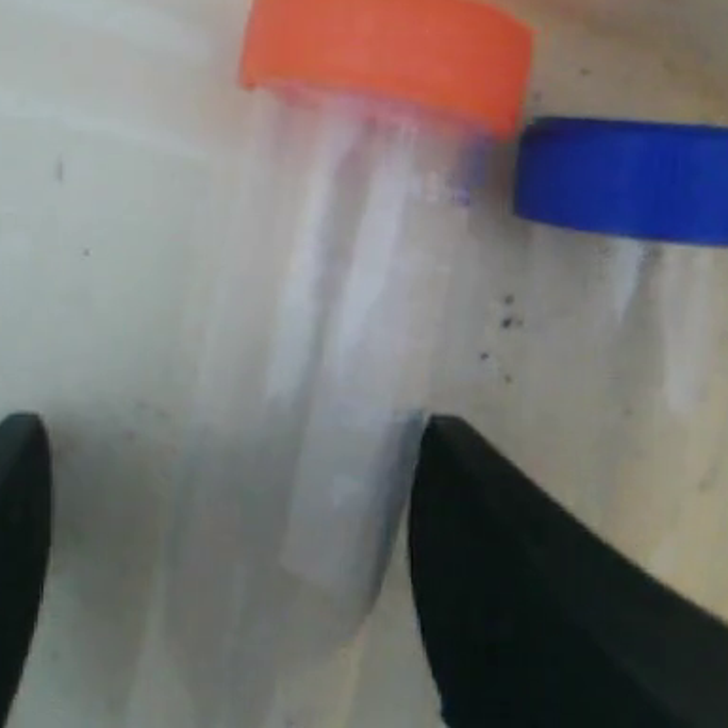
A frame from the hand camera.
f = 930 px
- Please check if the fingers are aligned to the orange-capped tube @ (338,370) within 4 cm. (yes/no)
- yes
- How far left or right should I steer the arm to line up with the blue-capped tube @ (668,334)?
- 2.2 in to the right
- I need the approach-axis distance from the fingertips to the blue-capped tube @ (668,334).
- approximately 0.3 in
